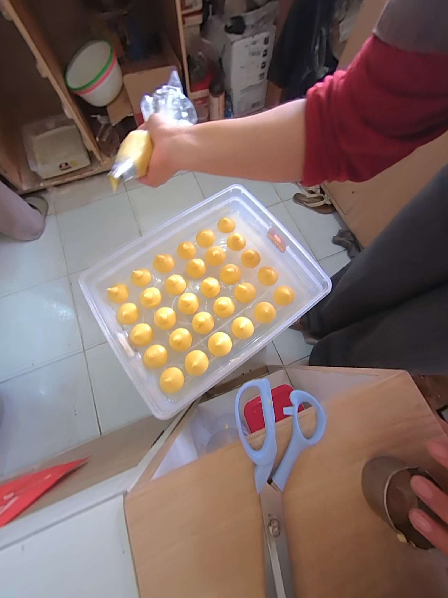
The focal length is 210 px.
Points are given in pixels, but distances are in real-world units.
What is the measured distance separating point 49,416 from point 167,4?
5.912 feet

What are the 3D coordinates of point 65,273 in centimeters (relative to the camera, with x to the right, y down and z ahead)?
(-76.2, -12.1, 98.4)

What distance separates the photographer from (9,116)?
3.163ft

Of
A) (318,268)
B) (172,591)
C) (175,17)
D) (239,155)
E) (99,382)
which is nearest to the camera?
(172,591)

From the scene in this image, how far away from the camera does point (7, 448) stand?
750 mm

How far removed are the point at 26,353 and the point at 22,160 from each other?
985mm

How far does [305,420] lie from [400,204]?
1.08 meters

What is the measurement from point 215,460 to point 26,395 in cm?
103.8

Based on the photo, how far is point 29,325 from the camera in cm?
89.4

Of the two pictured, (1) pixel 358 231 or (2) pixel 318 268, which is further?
(1) pixel 358 231

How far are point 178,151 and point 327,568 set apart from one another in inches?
17.49

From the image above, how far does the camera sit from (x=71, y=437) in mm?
760

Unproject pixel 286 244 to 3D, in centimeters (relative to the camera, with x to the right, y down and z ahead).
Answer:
(12.2, -10.6, 39.9)

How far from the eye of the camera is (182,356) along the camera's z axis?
38.6 centimetres

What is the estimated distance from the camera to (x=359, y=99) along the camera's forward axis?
199mm

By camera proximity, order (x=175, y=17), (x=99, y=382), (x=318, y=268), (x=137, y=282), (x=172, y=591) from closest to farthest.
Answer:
(x=172, y=591) → (x=318, y=268) → (x=137, y=282) → (x=99, y=382) → (x=175, y=17)

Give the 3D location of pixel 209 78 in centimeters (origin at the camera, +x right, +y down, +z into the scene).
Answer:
(-7.4, -114.2, 106.6)

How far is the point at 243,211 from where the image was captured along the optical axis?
45.4 cm

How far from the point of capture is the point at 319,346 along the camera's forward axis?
776 mm

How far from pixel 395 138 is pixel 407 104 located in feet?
0.11

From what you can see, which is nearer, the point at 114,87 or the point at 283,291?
the point at 283,291

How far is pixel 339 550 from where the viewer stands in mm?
176
